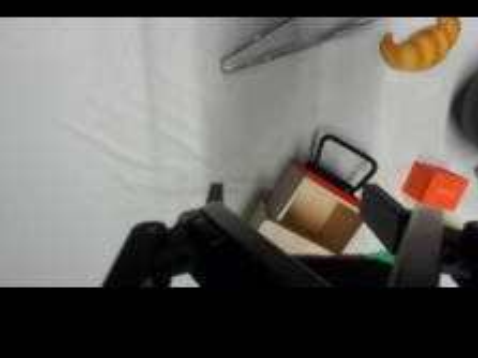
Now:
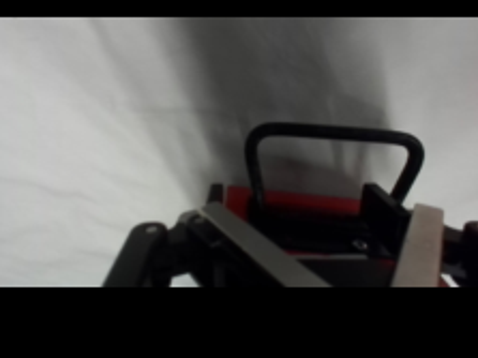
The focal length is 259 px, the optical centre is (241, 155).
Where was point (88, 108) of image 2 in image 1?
[233, 128]
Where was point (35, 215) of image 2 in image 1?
[177, 161]
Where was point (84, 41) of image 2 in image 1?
[247, 106]
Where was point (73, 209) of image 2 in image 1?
[197, 165]
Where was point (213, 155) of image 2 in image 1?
[271, 166]
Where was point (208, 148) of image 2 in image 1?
[271, 162]
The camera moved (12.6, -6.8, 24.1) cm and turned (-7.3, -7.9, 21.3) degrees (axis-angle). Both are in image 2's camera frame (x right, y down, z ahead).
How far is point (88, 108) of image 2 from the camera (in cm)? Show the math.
Same point in image 1: (233, 128)
Lens distortion: small
With the camera's turn undone = (233, 128) rotated by (7.3, 7.9, -21.3) degrees = (253, 93)
Parallax in x = 253 − 88 = 165 px
Pixels from centre = 253 − 241 = 12 px
Depth = (focal length × move right − pixels from centre × move ahead) / parallax = (259 × 12.6 − 12 × 24.1) / 165 = (3263.4 − 289.2) / 165 = 2974.2 / 165 = 18.0 cm
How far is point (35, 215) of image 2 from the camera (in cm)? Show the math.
Same point in image 1: (177, 161)
Lens distortion: small
With the camera's turn undone = (177, 161) rotated by (7.3, 7.9, -21.3) degrees = (213, 145)
Parallax in x = 213 − 35 = 178 px
Pixels from centre = 213 − 241 = -28 px
Depth = (focal length × move right − pixels from centre × move ahead) / parallax = (259 × 12.6 − (-28) × 24.1) / 178 = (3263.4 − (-674.8)) / 178 = 3938.2 / 178 = 22.1 cm
